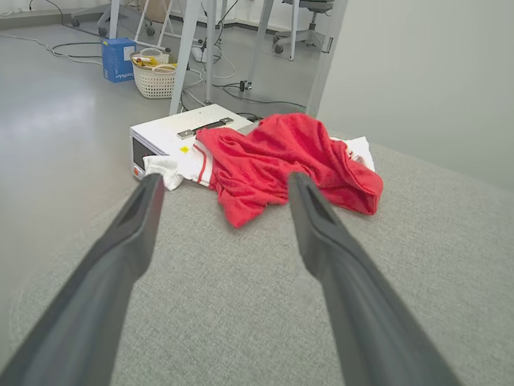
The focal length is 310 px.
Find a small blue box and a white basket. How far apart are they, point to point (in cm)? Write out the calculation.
Small blue box: at (118, 48), depth ~ 151.7 cm
White basket: at (152, 77), depth ~ 139.0 cm
Difference across the image ~ 26.0 cm
Depth difference = 151.7 - 139.0 = 12.7 cm
Distance = sqrt(difference across the image**2 + depth difference**2) = sqrt(26.0**2 + 12.7**2) = 28.9 cm
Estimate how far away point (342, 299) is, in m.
0.064
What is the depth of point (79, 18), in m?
2.575
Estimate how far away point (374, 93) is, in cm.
68.0
